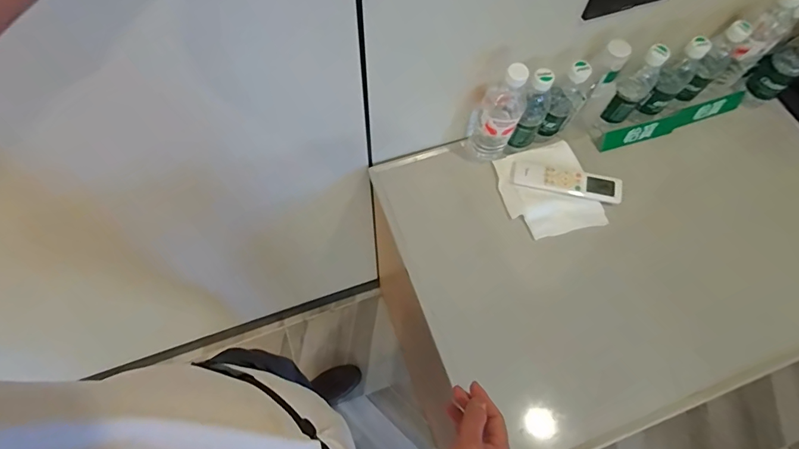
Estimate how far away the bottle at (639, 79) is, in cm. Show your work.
Edges: (668, 48), (604, 122)
True size: about 17.1 cm
Apparent size = sqrt((668 - 604)^2 + (122 - 48)^2) = 98 px
Focal length: about 430 px
Distance = focal length * true size / apparent size = 430 * 17.1 / 98 = 75.0 cm
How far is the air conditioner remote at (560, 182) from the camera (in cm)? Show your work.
Edges: (512, 169), (622, 192)
True size: about 20.2 cm
Apparent size = sqrt((622 - 512)^2 + (192 - 169)^2) = 112 px
Distance = focal length * true size / apparent size = 430 * 20.2 / 112 = 77.6 cm
